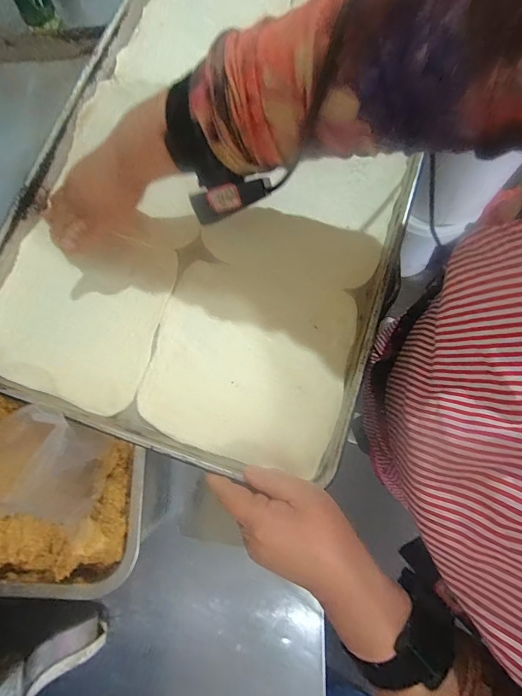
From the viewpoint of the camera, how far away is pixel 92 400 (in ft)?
1.12

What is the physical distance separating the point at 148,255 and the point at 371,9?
0.878ft

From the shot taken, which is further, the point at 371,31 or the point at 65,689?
the point at 65,689

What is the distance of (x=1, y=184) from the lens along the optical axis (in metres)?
0.48

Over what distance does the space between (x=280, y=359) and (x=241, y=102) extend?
206 mm

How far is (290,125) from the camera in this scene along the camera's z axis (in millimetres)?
240

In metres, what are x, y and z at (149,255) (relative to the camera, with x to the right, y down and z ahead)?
(-0.118, -0.097, 0.370)

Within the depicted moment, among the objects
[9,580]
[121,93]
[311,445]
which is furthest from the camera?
[121,93]

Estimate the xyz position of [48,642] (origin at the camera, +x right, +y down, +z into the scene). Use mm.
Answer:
(-233, 323, 385)

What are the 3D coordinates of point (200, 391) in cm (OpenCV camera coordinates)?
(-5.8, 4.1, 33.2)

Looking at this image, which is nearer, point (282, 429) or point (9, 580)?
point (282, 429)

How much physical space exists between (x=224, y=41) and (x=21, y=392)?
337 mm

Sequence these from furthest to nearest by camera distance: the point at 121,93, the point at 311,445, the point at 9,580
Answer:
the point at 121,93
the point at 9,580
the point at 311,445

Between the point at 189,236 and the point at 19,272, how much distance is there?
0.636ft

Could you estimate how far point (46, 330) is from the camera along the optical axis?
0.36 metres

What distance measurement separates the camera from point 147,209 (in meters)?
0.39

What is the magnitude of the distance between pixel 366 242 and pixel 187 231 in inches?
7.34

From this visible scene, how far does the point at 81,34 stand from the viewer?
472 millimetres

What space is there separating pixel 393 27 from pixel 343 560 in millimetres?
329

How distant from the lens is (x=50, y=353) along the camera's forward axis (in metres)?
0.36

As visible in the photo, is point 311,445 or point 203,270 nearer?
point 311,445

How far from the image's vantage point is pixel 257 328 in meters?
0.35

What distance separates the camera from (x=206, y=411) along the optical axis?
1.081 ft
